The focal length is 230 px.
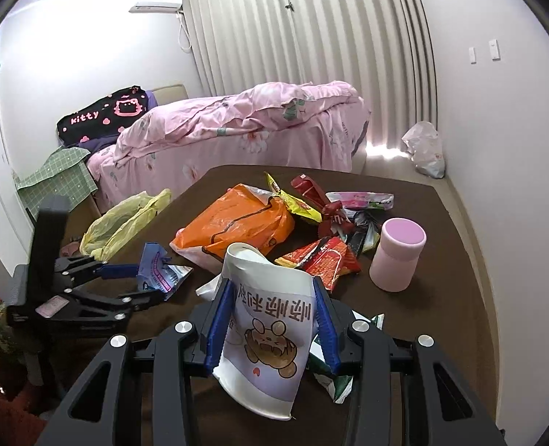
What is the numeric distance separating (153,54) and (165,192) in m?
2.64

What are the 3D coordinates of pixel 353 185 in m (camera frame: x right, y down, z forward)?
(0.159, -0.075, 0.433)

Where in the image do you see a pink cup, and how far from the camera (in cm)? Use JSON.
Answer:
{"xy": [398, 256], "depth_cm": 19.4}

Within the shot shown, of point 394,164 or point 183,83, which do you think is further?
point 183,83

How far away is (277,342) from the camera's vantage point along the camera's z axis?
3.84 inches

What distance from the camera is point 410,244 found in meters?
0.18

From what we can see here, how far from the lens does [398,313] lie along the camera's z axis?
0.19 meters

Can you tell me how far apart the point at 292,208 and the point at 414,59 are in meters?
2.19

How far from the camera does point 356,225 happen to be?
30.0 centimetres

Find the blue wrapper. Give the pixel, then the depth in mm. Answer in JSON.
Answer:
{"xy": [159, 270], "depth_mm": 243}

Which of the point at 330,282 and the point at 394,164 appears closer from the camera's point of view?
the point at 330,282

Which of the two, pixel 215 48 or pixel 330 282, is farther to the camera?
pixel 215 48

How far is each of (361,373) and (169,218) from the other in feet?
1.31

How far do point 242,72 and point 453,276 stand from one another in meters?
2.76

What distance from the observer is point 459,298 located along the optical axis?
186 mm

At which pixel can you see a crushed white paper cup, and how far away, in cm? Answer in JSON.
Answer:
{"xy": [267, 333], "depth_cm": 10.0}

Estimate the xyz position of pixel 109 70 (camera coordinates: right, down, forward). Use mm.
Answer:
(-1675, -1574, 1422)

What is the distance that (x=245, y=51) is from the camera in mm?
2019

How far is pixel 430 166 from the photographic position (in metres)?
1.39

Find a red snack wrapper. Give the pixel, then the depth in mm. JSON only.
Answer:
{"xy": [325, 260], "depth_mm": 232}

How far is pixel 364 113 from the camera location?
1.39m
